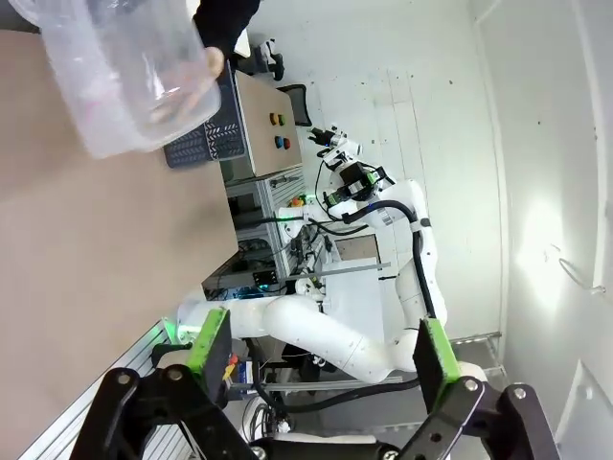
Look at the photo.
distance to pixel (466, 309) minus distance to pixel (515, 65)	1.22 m
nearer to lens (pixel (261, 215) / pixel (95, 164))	pixel (95, 164)
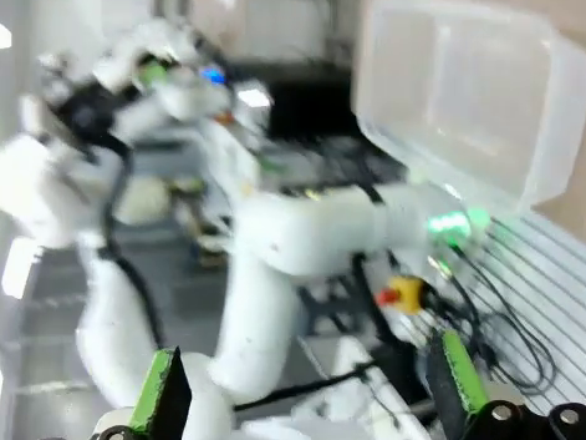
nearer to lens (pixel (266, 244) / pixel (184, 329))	pixel (266, 244)
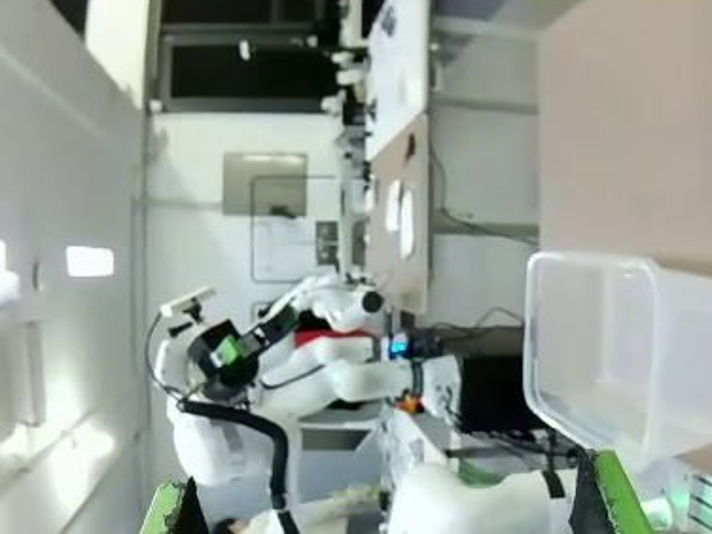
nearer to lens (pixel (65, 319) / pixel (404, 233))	pixel (404, 233)
